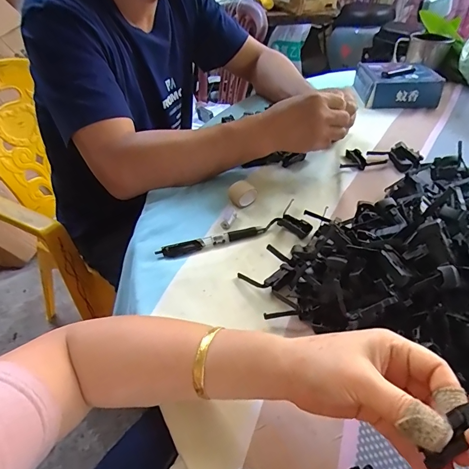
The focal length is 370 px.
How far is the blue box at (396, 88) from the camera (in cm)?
79.7
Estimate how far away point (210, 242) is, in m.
0.457
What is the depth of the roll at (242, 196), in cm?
52.0
